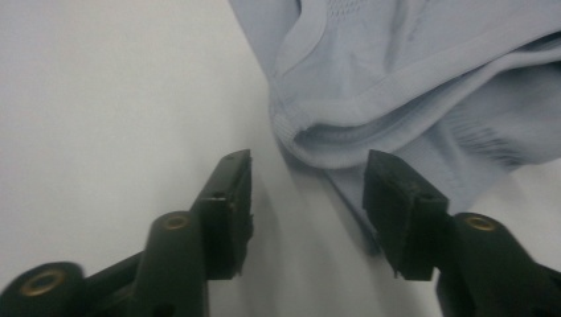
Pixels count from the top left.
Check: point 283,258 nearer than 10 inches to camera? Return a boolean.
true
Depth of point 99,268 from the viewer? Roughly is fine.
~4 inches
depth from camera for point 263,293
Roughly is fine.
~4 inches
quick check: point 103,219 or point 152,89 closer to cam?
point 103,219
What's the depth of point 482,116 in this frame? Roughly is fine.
~5 inches
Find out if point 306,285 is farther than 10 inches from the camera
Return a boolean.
false
